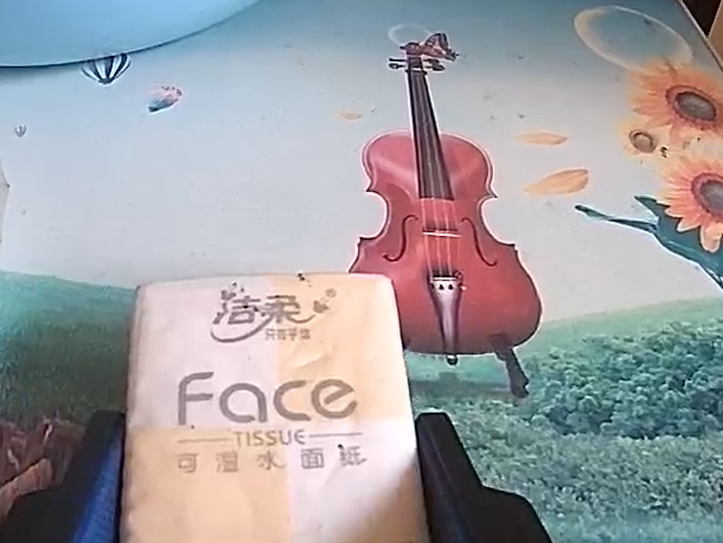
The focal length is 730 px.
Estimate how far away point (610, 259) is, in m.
0.173
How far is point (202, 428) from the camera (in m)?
0.110
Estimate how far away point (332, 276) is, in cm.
13.0
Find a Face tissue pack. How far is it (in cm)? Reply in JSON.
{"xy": [267, 444], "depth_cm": 10.8}
